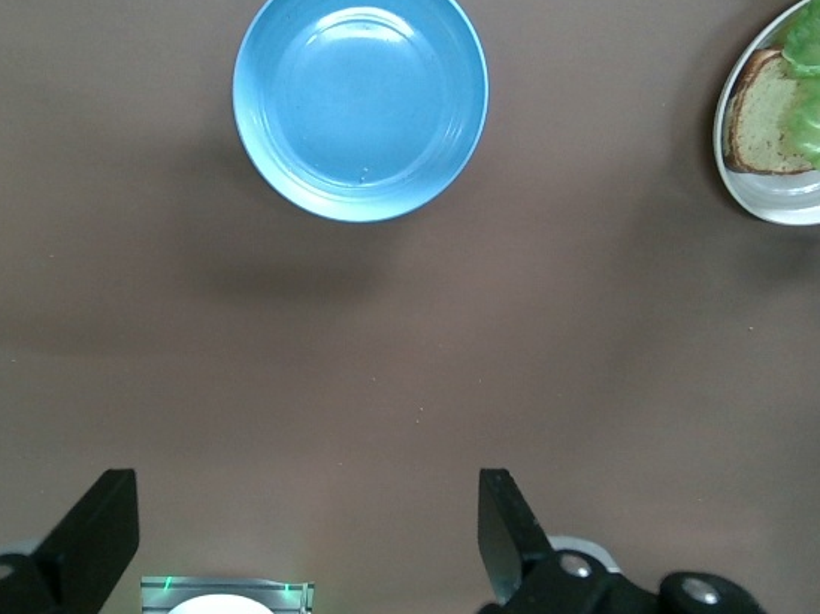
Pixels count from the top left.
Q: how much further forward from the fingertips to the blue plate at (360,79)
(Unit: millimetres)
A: Around 317 mm
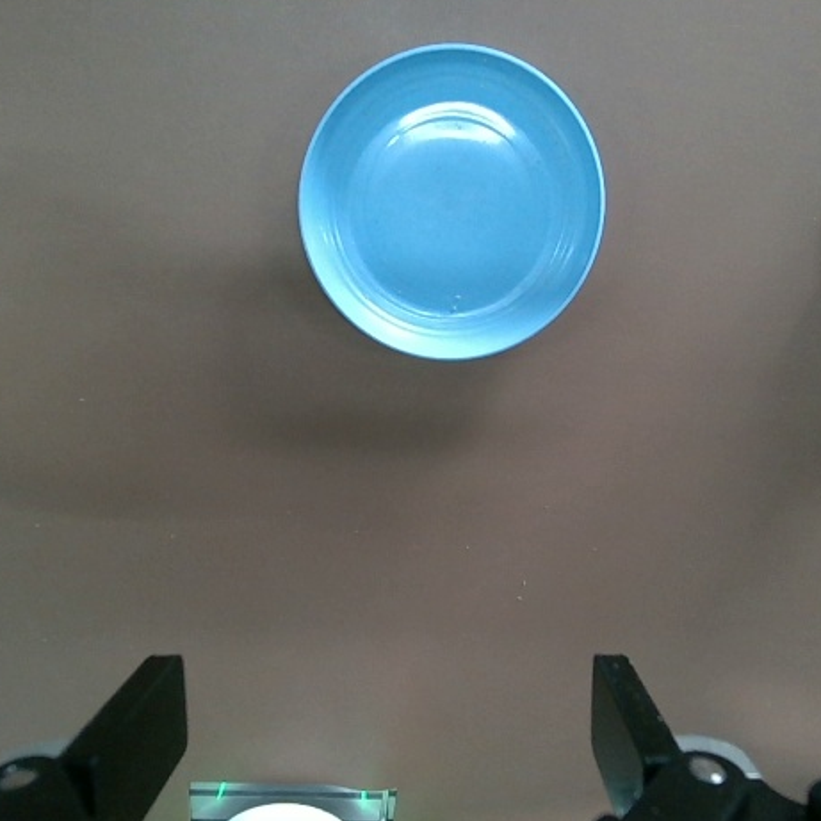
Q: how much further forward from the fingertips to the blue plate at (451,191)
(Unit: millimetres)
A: Around 315 mm
